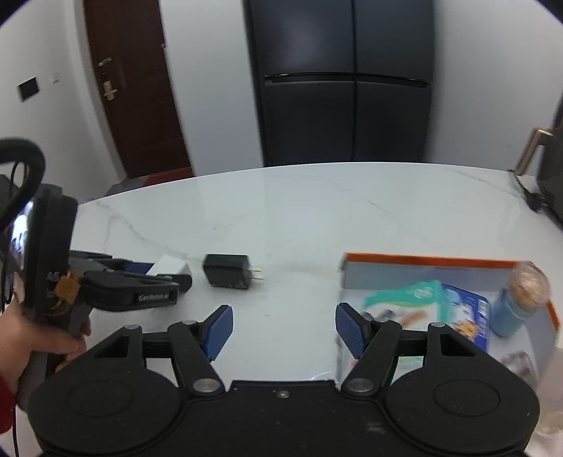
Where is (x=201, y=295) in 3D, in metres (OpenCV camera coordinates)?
(-0.088, 0.052, 0.269)

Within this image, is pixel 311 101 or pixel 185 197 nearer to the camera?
pixel 185 197

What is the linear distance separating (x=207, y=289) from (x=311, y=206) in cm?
18.7

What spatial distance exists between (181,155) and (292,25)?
1.478m

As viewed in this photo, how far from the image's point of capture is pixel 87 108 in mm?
1422

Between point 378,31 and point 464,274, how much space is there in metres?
1.145

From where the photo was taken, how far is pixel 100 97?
4.940 ft

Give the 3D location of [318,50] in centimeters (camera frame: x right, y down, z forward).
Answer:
(14.6, -82.4, 87.2)

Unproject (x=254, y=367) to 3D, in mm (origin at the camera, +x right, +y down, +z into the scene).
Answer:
(-25, 103, 207)

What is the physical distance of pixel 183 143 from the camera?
1895 millimetres

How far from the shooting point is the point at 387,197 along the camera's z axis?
1.241 ft

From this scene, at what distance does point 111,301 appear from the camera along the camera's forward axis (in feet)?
0.516

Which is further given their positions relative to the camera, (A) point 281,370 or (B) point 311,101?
(B) point 311,101

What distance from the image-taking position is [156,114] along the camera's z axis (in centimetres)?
169.7

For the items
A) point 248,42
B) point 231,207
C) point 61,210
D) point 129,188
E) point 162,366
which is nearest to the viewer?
point 61,210

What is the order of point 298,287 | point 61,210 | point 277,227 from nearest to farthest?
1. point 61,210
2. point 298,287
3. point 277,227

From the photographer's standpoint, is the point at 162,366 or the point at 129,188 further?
the point at 129,188

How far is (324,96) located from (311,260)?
3.266 feet

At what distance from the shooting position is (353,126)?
3.637ft

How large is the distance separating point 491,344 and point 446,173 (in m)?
0.367

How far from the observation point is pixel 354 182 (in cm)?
41.6

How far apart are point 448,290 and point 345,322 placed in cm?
15.0

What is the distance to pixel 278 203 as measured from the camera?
1.256ft
